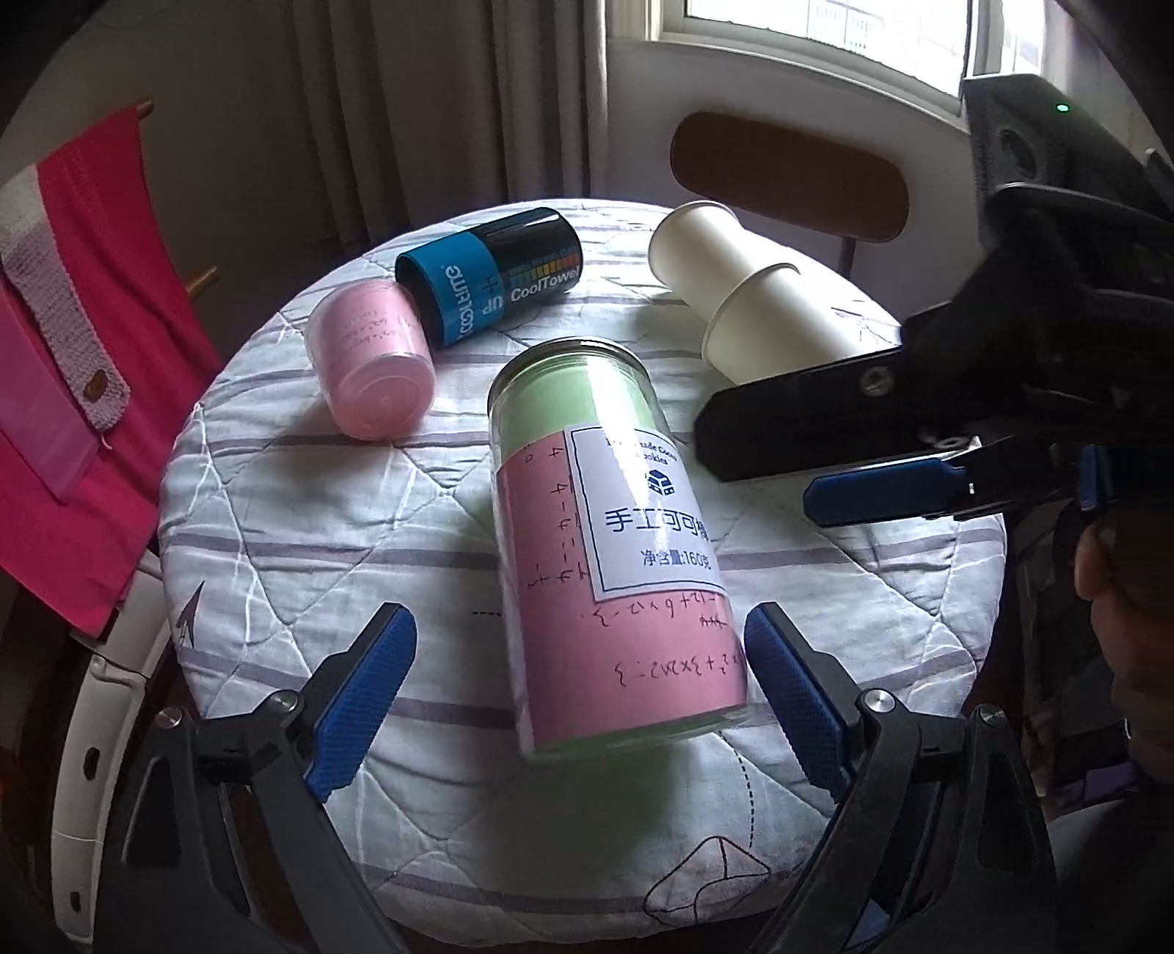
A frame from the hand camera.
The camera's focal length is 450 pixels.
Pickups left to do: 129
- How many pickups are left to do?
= There are 129 pickups left to do.
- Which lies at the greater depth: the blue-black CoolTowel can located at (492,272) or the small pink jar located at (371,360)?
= blue-black CoolTowel can
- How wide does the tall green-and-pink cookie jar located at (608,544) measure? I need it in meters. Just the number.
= 0.057
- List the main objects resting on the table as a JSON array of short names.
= ["green and pink cookie jar", "small pink container", "blue and black CoolTowel container", "white cups"]
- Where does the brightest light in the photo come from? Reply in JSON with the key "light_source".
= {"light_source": "window"}
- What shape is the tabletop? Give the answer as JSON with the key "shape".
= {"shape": "round"}
